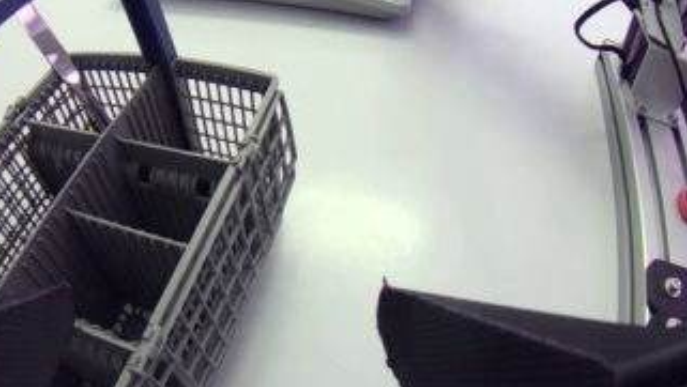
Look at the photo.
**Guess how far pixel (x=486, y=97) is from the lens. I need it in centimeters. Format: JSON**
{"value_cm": 43.3}

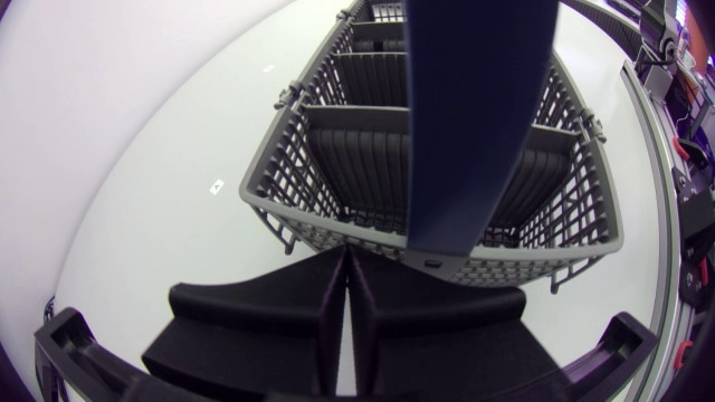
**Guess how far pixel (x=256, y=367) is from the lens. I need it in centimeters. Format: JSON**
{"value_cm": 3.0}

